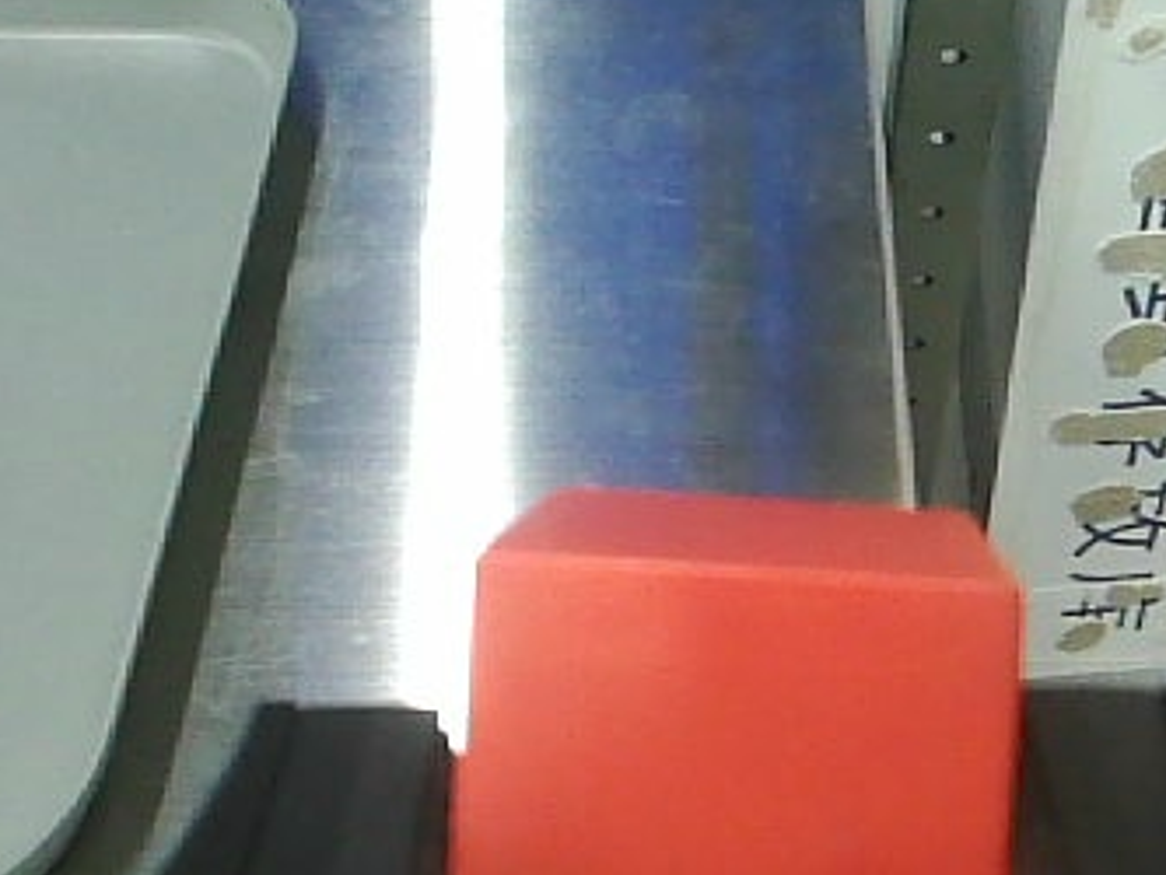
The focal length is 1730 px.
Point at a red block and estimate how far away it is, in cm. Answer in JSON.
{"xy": [737, 778], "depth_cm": 10.4}
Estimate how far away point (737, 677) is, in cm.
10.4
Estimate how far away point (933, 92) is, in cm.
80.5
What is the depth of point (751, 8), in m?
0.442
